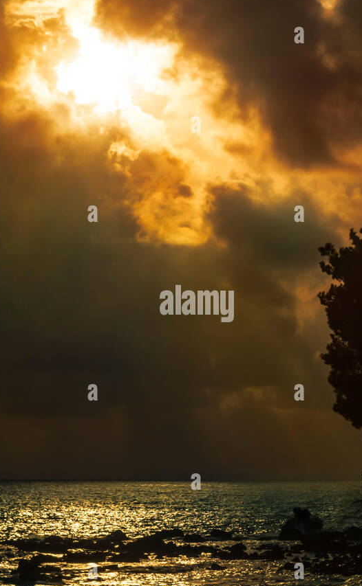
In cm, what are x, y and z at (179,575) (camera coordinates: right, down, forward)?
(-11, 1716, 4574)

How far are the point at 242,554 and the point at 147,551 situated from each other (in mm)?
8285

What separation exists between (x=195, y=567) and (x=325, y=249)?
74.7ft

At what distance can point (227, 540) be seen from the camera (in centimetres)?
7202

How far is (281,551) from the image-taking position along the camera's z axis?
56780mm

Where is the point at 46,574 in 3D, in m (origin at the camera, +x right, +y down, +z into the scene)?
(-8.14, 17.07, 45.76)

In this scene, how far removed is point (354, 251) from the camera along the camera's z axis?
41.8 meters

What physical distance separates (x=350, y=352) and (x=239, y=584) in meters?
14.0

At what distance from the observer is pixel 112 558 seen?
183 ft

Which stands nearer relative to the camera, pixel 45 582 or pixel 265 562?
pixel 45 582

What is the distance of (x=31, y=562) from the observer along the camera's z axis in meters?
48.8

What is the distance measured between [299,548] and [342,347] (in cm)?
2630

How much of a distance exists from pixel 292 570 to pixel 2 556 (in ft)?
80.5

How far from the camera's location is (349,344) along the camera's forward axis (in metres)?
41.5

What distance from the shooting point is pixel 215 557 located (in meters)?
56.0

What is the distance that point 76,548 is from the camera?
205ft

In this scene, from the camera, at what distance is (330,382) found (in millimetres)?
43392

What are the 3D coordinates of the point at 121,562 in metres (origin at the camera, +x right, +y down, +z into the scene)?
(-4.17, 18.91, 52.84)

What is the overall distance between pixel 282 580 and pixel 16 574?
16.5m
